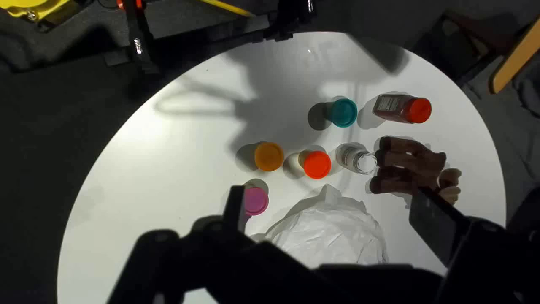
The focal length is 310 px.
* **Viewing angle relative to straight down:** 18 deg
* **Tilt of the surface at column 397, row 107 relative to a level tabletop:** 88 deg
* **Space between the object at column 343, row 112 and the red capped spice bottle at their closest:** 7 cm
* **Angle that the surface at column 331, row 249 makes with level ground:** 2 deg
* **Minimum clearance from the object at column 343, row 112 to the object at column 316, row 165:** 5 cm
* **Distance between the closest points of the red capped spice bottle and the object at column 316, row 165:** 14 cm
